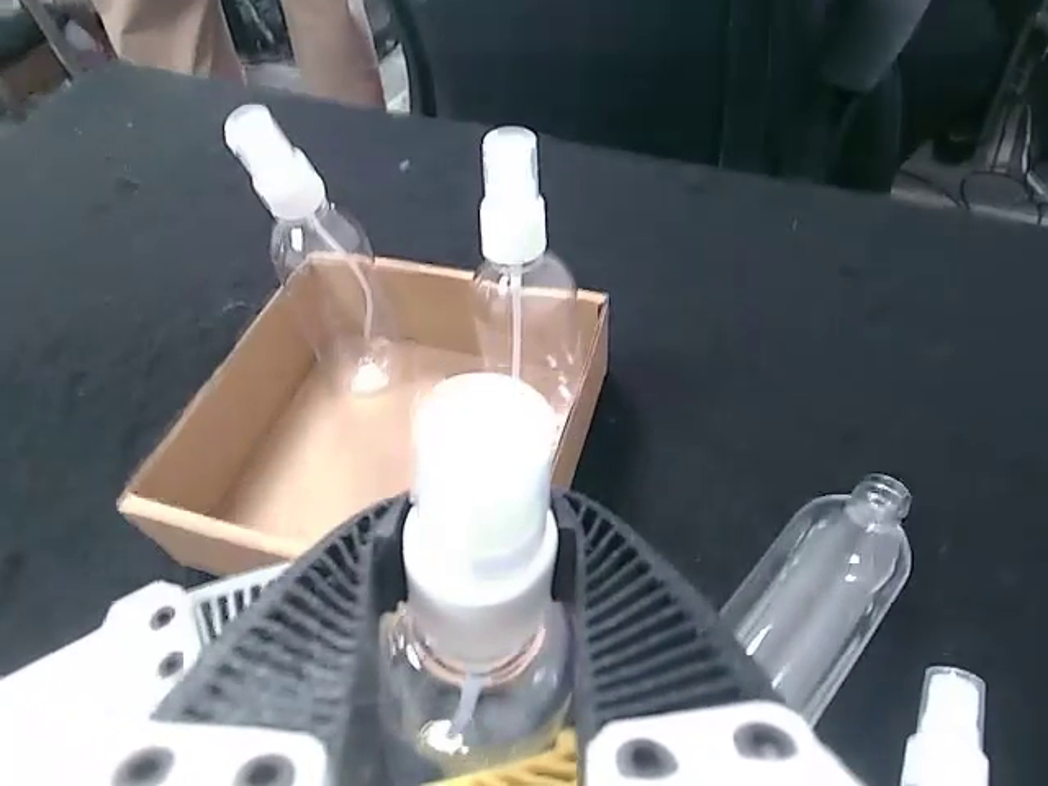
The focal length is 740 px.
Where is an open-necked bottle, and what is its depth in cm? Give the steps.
Pixel: (827, 572)
Edge pixels: (770, 547), (882, 621)
Size in pixels = sqrt((882 - 770)^2 + (621 - 547)^2) = 134 px
Actual size ≈ 4.6 cm
Depth = focal length * actual size / size in pixels = 740 * 4.6 / 134 = 25.4 cm
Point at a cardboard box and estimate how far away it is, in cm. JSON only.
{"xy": [197, 490], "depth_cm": 30.7}
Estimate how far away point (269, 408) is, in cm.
33.6
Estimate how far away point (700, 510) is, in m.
0.292
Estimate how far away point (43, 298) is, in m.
0.412
